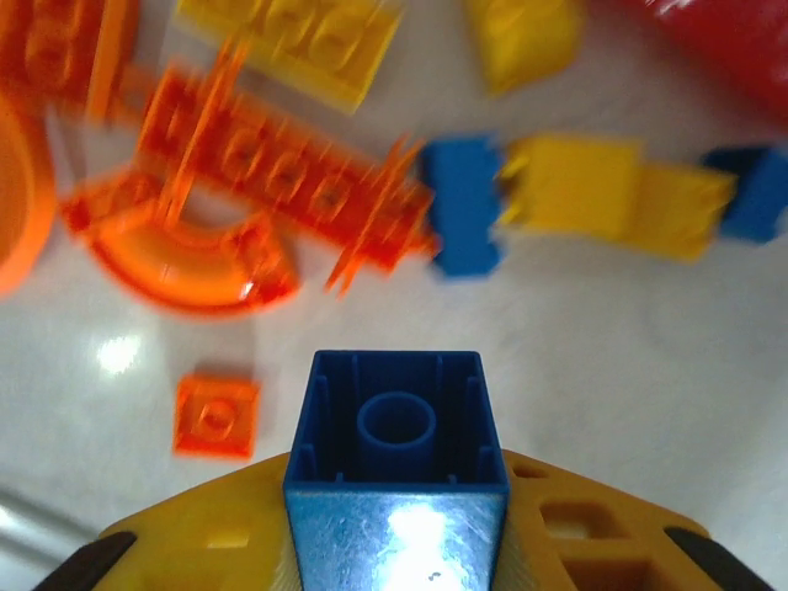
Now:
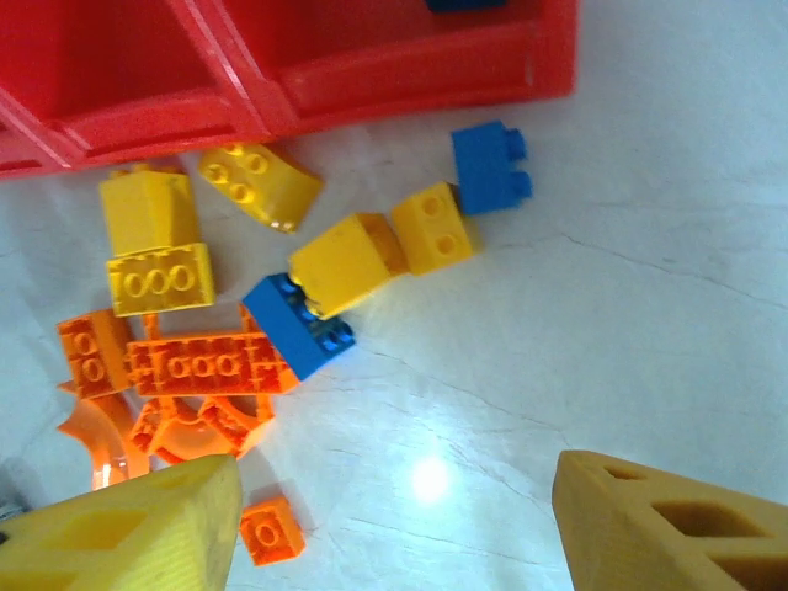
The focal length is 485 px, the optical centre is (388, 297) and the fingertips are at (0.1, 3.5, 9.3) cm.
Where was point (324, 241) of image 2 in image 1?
[585, 155]
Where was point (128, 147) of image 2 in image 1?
out of view
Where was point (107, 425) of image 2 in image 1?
[11, 158]
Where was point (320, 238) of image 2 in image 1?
[581, 147]
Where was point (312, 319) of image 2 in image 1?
[497, 218]
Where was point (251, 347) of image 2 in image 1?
[384, 198]
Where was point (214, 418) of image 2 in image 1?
[241, 252]
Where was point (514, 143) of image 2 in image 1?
out of view
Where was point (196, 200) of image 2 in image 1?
out of view
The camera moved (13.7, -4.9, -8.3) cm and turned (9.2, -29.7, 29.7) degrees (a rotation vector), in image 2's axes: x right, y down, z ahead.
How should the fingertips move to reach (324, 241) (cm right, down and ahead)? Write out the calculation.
In image 1: (585, 155)
Lens distortion: small
With the camera's turn undone = (585, 155) rotated by (-9.2, 29.7, -29.7) degrees = (823, 17)
Shift in x = 823 - 324 = 499 px
Pixels from centre = 823 - 388 = 435 px
Depth = (focal length * move right - pixels from centre * move ahead) / shift = (485 * 13.7 - 435 * (-8.3)) / 499 = (6644.5 - (-3610.5)) / 499 = 10255 / 499 = 20.6 cm
Right of the camera = (x - centre x) * depth / focal length = (324 - 388) * 20.6 / 485 = -2.7 cm
Down from the camera = (y - centre y) * depth / focal length = (241 - 297) * 20.6 / 485 = -2.4 cm
From the fingertips = (right, down, depth) - fingertips = (-2.7, -2.4, 20.6) - (0.1, 3.5, 9.3) = (-2.8, -5.9, 11.3) cm
Is that point where the fingertips would close? no
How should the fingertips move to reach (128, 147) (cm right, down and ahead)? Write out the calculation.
In image 1: out of view, so can't triangulate
Depth by eye ~ 22.9 cm
Right of the camera ~ -12.4 cm
Down from the camera ~ -7.2 cm
From the fingertips = (right, down, depth) - fingertips = (-12.4, -7.2, 22.9) - (0.1, 3.5, 9.3) = (-12.5, -10.7, 13.6) cm
Is that point where the fingertips would close? no
